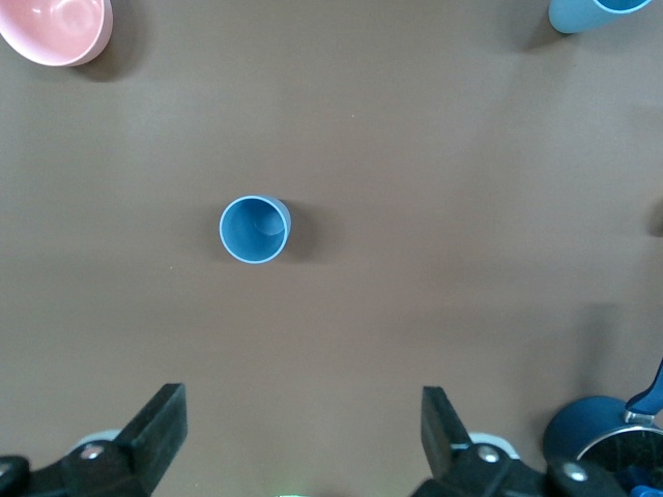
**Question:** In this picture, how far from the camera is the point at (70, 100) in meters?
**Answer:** 0.538 metres

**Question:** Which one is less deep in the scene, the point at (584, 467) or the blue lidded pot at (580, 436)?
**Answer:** the point at (584, 467)

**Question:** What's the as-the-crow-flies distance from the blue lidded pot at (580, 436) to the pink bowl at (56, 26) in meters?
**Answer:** 0.884 metres

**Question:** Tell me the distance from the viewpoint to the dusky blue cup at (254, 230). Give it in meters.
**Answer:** 0.550 metres

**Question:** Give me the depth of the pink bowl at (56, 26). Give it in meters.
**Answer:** 0.510 metres

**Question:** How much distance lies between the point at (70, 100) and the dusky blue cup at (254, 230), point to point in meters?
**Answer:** 0.304 metres

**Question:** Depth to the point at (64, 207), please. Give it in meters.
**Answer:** 0.570 metres

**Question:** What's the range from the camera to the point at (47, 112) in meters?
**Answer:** 0.543 metres

